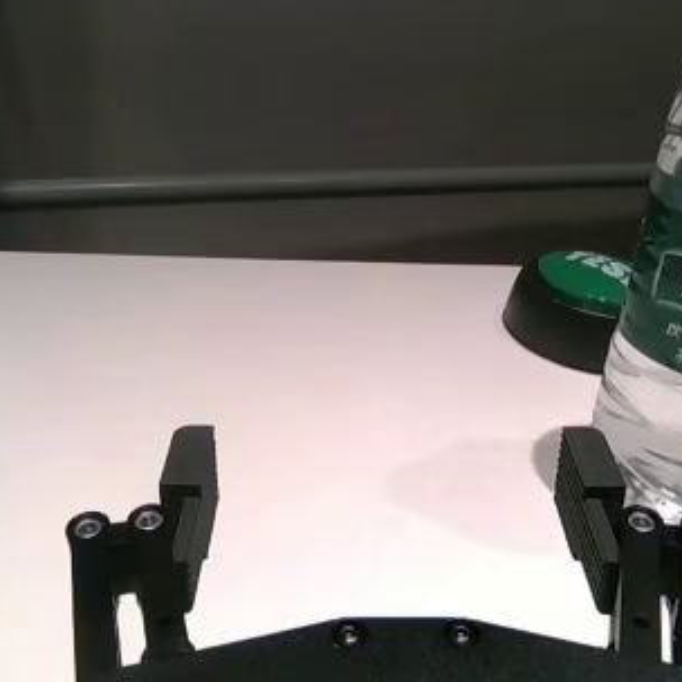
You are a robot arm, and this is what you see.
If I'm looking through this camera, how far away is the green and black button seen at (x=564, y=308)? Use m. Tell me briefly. 0.426 metres, roughly.
